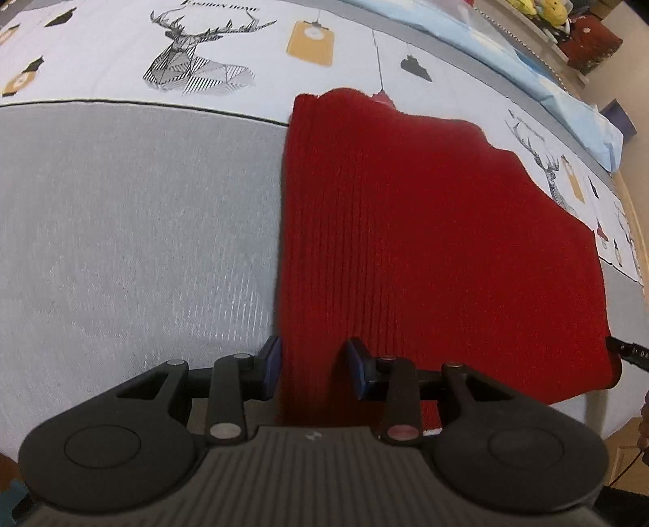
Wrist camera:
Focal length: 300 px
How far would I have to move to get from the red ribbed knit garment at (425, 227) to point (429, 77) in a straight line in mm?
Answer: 322
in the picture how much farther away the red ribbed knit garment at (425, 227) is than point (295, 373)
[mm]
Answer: 75
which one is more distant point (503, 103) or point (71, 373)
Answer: point (503, 103)
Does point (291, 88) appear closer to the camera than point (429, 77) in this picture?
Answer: Yes
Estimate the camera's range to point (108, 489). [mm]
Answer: 34
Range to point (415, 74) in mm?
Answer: 379
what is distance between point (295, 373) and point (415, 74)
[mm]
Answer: 451
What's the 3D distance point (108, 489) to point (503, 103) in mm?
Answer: 711
